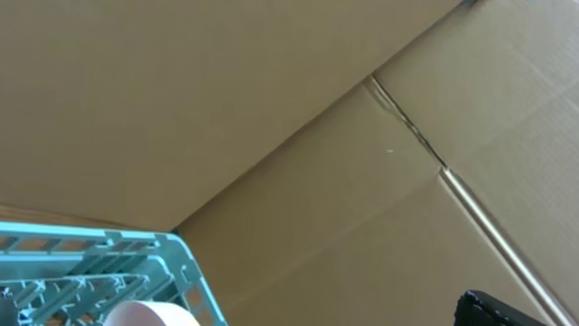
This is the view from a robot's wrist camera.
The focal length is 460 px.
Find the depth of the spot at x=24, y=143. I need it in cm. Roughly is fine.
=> Approximately 47 cm.
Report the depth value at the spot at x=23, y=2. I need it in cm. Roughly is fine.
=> 35 cm from the camera.
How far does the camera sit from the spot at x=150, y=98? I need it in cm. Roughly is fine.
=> Looks like 52 cm.
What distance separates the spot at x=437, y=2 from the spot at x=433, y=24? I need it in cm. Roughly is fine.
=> roughly 11 cm
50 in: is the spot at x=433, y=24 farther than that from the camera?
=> no
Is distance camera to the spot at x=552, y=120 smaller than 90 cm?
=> yes
